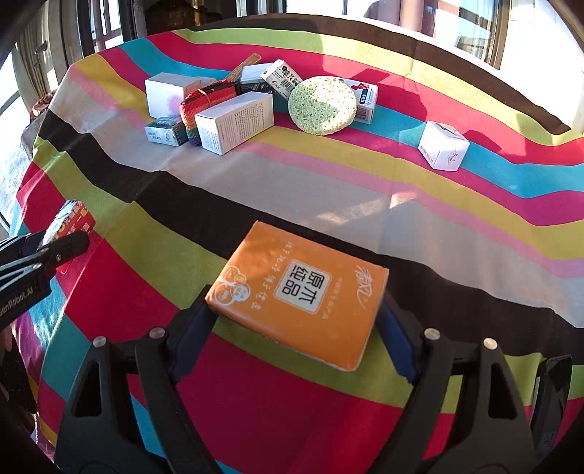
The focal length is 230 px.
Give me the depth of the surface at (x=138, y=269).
0.129 metres
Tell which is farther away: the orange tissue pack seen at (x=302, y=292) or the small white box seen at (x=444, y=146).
The small white box
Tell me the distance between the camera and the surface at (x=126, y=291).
0.118 metres
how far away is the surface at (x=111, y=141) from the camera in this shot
0.218 metres
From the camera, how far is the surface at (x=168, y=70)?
0.291 metres
